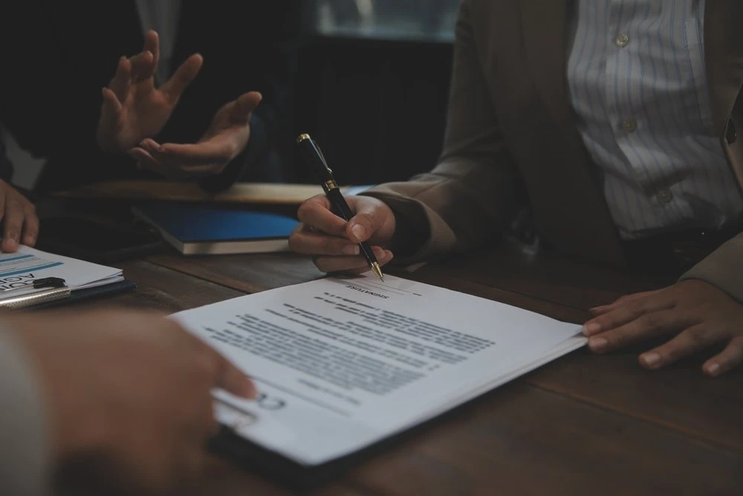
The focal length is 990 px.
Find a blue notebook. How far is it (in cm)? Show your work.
Pixel: (217, 229)
Edges: (132, 211), (288, 236)
Apparent span = √((288 - 132)² + (236 - 211)²) = 158 px
Real span ≈ 16.3 cm
Distance = focal length × real span / apparent span = 990 × 16.3 / 158 = 102.1 cm
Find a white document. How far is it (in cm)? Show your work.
Pixel: (365, 358)
Edges: (217, 391), (582, 337)
Apparent span = √((582 - 217)² + (391 - 337)²) = 369 px
Real span ≈ 26.7 cm
Distance = focal length × real span / apparent span = 990 × 26.7 / 369 = 71.6 cm
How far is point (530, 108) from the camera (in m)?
1.06
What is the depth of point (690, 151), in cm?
98.7
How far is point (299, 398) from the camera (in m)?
0.65
